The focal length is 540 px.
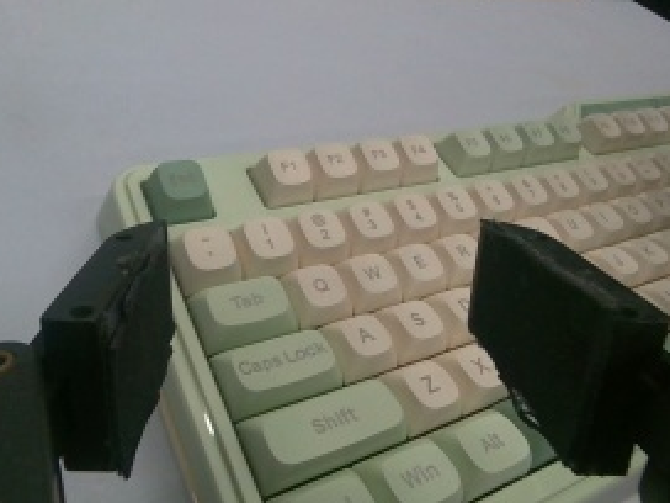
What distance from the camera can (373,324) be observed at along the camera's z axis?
152mm

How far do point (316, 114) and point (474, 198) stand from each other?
0.366 ft

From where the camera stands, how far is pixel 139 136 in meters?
0.23

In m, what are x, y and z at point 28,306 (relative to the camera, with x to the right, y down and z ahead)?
(-0.097, 0.018, 0.157)

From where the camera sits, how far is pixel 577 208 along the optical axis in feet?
0.75

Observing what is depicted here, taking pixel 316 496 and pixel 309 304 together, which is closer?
pixel 316 496

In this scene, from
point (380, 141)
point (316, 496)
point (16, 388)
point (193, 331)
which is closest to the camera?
point (16, 388)

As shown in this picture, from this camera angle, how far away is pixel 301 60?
320mm

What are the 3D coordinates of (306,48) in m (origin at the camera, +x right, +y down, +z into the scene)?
(-0.018, -0.126, 0.331)

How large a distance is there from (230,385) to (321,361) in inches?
0.96

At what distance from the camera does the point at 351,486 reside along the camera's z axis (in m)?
0.12

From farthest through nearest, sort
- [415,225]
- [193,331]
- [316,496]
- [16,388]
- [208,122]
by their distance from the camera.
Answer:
[208,122] → [415,225] → [193,331] → [316,496] → [16,388]

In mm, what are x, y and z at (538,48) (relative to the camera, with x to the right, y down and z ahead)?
(155, -157, 434)

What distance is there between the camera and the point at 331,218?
17.2 centimetres

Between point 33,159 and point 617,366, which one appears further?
point 33,159

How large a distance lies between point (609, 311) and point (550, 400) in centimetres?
1.7

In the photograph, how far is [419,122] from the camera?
30.5cm

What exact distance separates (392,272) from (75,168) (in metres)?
0.13

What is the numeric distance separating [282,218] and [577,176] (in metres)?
0.13

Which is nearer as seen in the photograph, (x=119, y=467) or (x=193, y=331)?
(x=119, y=467)

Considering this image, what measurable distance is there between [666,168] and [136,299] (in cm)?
26.0

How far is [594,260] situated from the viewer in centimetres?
20.5

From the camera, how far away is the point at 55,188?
194 mm
